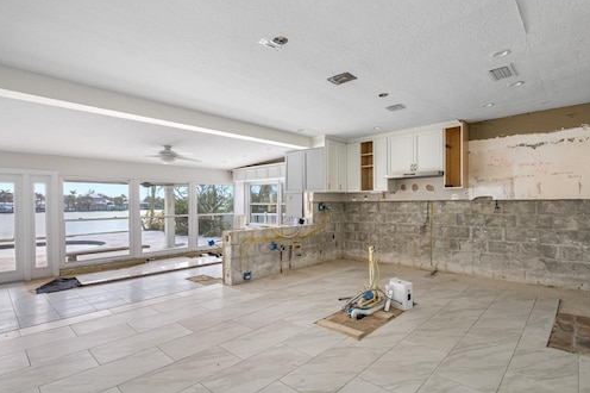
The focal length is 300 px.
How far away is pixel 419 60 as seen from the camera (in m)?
2.97

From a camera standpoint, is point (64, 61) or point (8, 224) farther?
point (8, 224)

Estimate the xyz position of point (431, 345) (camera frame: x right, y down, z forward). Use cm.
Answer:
(128, 140, 281)

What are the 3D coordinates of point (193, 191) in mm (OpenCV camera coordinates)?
(-2860, -143, 8548)

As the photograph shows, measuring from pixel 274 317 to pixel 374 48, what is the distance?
9.93ft

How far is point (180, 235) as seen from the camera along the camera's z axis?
27.4ft

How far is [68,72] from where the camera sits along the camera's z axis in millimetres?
3102

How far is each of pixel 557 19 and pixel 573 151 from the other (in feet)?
9.91

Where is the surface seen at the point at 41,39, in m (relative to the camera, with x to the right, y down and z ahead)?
(-2.07, -1.27, 2.51)

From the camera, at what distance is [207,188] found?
8.98 metres

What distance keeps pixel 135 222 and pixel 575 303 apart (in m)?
8.35

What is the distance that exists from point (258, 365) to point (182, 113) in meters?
3.38

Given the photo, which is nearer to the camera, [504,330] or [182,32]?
[182,32]

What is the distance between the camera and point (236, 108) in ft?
14.4

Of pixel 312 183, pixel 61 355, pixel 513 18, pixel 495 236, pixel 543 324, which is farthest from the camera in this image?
pixel 312 183

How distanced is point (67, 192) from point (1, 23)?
16.8ft

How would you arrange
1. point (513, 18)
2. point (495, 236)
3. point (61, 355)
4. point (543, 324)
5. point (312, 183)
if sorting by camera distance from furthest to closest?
1. point (312, 183)
2. point (495, 236)
3. point (543, 324)
4. point (61, 355)
5. point (513, 18)

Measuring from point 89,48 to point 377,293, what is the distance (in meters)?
3.98

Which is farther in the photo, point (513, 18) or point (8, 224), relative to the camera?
point (8, 224)

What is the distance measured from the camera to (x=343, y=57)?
291 cm

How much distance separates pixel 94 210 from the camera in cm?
685

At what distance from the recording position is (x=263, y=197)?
351 inches

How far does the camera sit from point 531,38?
2.58m
